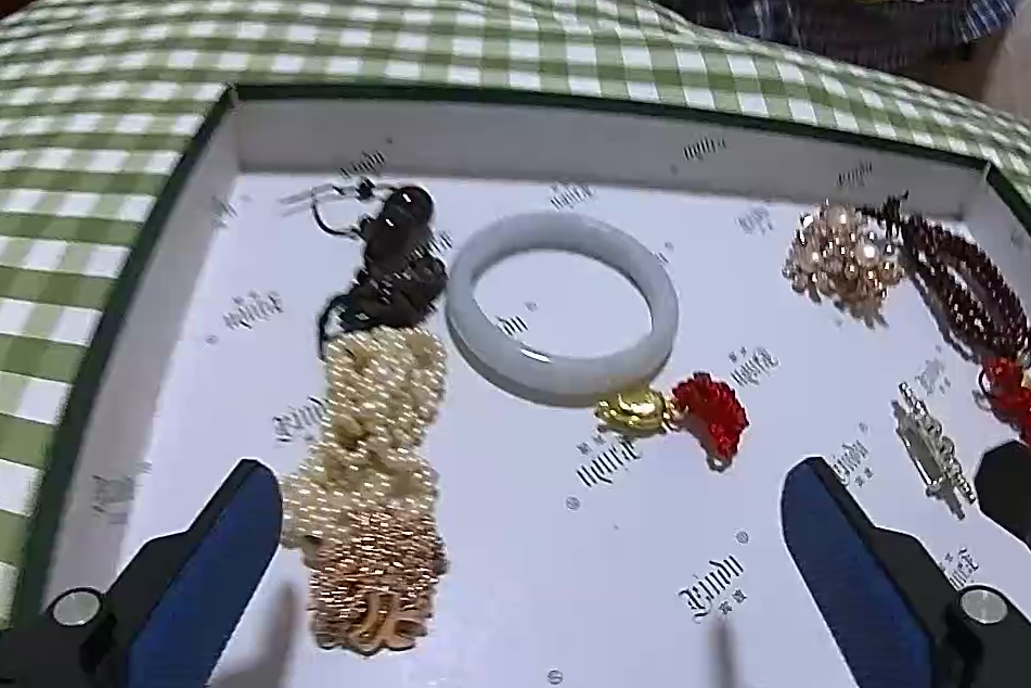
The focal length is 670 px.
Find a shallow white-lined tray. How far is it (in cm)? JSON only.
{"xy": [627, 638], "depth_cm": 13.3}
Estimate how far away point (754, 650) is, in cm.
13.3
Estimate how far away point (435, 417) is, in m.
0.168
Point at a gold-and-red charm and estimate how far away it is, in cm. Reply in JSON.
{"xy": [698, 403], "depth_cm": 17.5}
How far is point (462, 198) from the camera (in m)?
0.234
